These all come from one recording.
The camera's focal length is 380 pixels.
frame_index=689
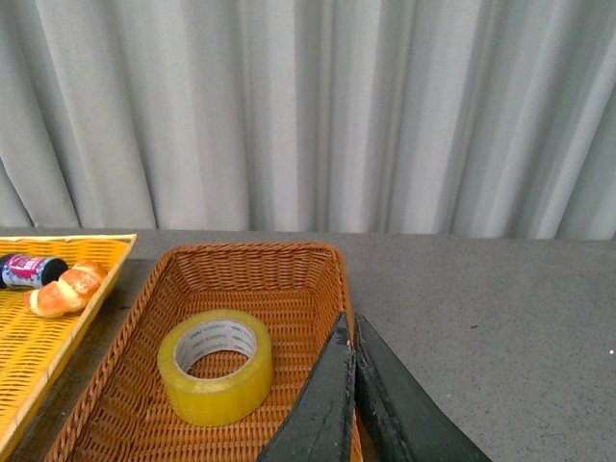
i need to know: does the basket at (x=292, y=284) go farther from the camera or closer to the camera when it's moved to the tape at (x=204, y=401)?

closer

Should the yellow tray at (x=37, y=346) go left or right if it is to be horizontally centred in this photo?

right

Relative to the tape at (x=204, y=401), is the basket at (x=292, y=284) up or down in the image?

up

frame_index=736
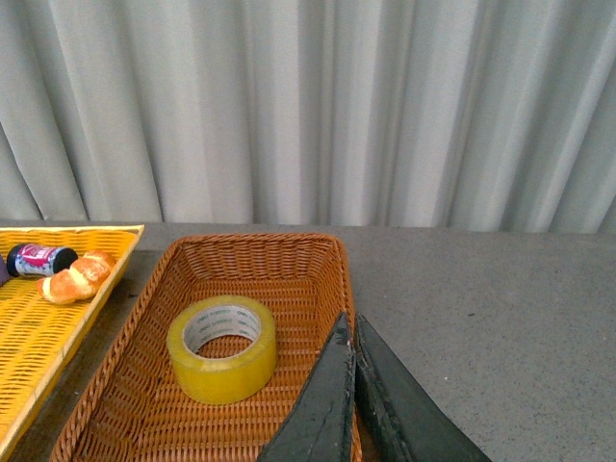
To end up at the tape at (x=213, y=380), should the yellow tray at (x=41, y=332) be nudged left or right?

right

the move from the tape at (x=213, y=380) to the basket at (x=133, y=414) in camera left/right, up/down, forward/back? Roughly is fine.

left: 0.08 m, down: 0.03 m, forward: 0.00 m

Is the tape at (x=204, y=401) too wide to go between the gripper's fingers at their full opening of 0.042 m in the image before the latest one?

yep

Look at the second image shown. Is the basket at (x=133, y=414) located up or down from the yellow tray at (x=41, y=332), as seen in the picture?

down

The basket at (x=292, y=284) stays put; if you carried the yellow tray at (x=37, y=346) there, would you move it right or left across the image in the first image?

right

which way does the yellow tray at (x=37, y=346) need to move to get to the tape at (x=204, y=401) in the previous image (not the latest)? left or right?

right

